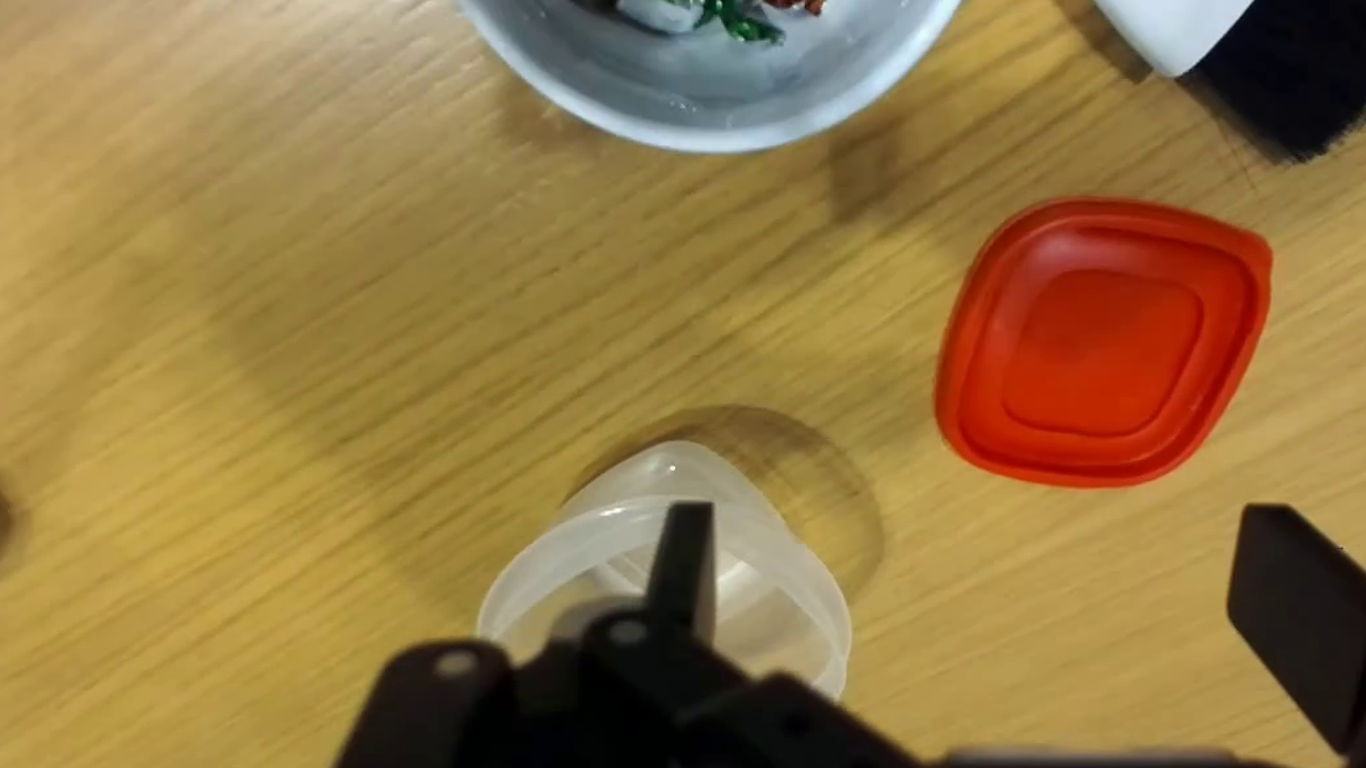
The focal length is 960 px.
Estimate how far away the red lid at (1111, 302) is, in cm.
37.0
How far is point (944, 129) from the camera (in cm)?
30.9
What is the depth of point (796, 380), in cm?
35.5
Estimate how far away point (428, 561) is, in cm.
38.5
